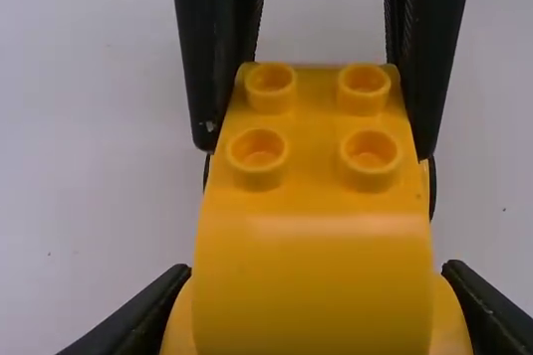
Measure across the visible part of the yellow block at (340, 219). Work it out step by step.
Physical size ≈ 3.5 cm
Edge pixels: (200, 218), (427, 221)
Size in pixels = √((427 − 200)² + (221 − 218)²) = 227 px
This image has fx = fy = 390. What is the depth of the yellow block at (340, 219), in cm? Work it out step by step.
Distance from the camera = focal length × physical size / size in pixels = 390 × 3.5 / 227 = 6.0 cm
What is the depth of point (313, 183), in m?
0.06
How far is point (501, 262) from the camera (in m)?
0.11
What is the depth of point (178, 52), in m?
0.19
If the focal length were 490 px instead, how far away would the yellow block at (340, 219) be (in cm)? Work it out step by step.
Distance from the camera = focal length × physical size / size in pixels = 490 × 3.5 / 227 = 7.6 cm
